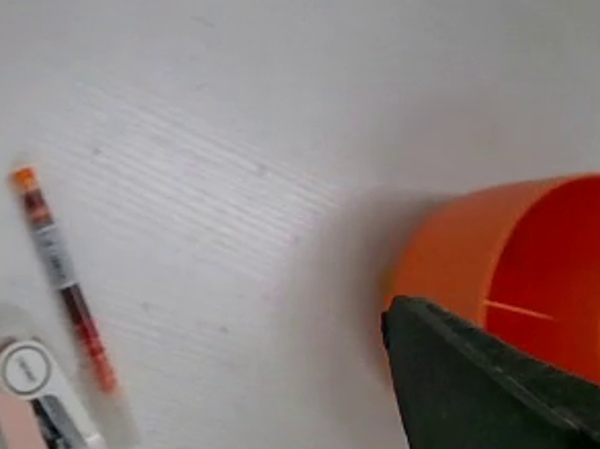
Comparing how far the spot at pixel (297, 95) and the spot at pixel (459, 402) are from the camera, the nearer is the spot at pixel (459, 402).
In the comparison between the spot at pixel (576, 124) and the spot at pixel (46, 347), the closer to the camera is the spot at pixel (46, 347).
The image puts the spot at pixel (365, 142) at a depth of 450mm.
The spot at pixel (492, 261) lies at roughly 366mm from the camera.
Measured in 3D, the distance from the spot at pixel (492, 261) to the spot at pixel (576, 124) is 197mm.
